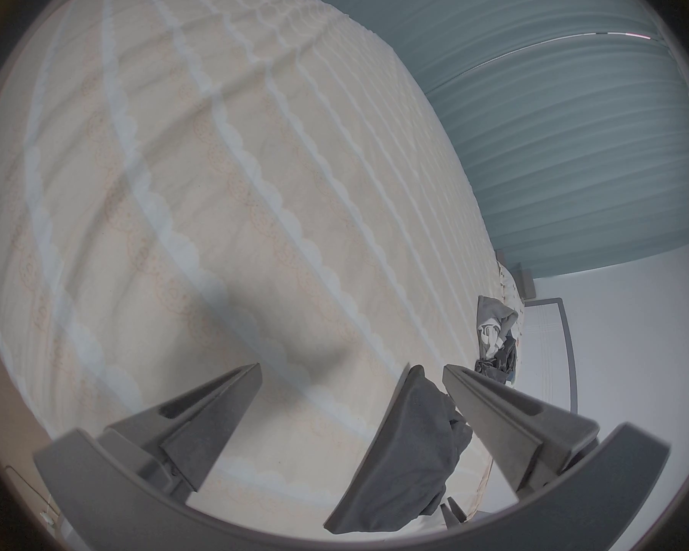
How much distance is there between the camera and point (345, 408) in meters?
0.156

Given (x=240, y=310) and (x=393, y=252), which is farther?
(x=393, y=252)

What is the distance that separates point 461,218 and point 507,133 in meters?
1.031

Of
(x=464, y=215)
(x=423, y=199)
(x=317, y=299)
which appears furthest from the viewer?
(x=464, y=215)

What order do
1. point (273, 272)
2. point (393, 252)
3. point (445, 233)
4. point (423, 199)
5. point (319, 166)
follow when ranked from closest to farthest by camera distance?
1. point (273, 272)
2. point (319, 166)
3. point (393, 252)
4. point (423, 199)
5. point (445, 233)

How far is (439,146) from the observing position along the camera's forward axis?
0.598 metres

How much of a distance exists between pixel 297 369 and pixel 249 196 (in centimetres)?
13.1

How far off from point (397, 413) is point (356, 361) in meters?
0.084

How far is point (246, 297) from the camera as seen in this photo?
0.122 metres

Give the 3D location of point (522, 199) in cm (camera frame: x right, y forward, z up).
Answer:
(128.2, 105.1, 54.4)

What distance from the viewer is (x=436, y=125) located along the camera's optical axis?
2.300ft

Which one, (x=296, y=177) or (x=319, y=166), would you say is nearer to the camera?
(x=296, y=177)

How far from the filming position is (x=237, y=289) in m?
0.118

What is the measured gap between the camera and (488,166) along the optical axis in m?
1.058

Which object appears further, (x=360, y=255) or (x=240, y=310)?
(x=360, y=255)

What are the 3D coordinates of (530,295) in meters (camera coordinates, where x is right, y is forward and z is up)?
(1.503, 1.212, -0.169)

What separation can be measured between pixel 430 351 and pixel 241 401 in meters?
0.279

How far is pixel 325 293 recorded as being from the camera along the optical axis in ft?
0.544

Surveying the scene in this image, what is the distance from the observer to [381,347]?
0.202m

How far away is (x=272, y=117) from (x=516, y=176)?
159.5 centimetres

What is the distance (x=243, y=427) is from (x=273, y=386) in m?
0.034

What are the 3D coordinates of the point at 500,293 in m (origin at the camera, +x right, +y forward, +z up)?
(0.926, 0.978, -0.107)

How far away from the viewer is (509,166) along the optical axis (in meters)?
0.975
